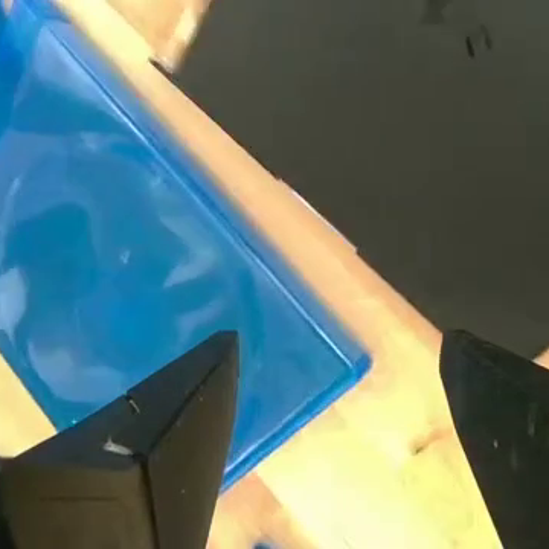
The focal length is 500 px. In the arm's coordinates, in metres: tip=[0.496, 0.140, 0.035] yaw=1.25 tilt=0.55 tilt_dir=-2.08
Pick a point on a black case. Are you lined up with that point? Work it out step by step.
Black case: at (488, 168)
Where the gripper would land: (411, 312)
Gap right in the image ≈ 0.017 m
Gap up in the image ≈ 0.040 m
Image right, in the arm's axes = (cos(yaw), sin(yaw)) = (cos(1.25), sin(1.25)) = (0.315, 0.949)
Image up, in the arm's axes = (-sin(yaw), cos(yaw)) = (-0.949, 0.315)
Move = gap right · image right + gap up · image up = 0.017 · (0.315, 0.949) + 0.040 · (-0.949, 0.315) = (-0.033, 0.029) m
New position = tip + move = (0.496, 0.140) + (-0.033, 0.029) = (0.463, 0.169) m
Length of the move = √((-0.033)² + 0.029²) = 0.044 m
Lined up (within 0.02 m)? 0.044 ≥ 0.02, so no
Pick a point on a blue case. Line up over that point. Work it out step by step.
Blue case: at (124, 305)
Where the gripper would land: (411, 312)
Gap right in the image ≈ -0.112 m
Gap up in the image ≈ -0.016 m
Image right, in the arm's axes = (cos(yaw), sin(yaw)) = (cos(1.25), sin(1.25)) = (0.315, 0.949)
Image up, in the arm's axes = (-sin(yaw), cos(yaw)) = (-0.949, 0.315)
Move = gap right · image right + gap up · image up = -0.112 · (0.315, 0.949) + (-0.016) · (-0.949, 0.315) = (-0.020, -0.111) m
New position = tip + move = (0.496, 0.140) + (-0.020, -0.111) = (0.476, 0.029) m
Length of the move = √((-0.020)² + (-0.111)²) = 0.113 m
Lined up already (within 0.02 m)? 0.113 ≥ 0.02, so no
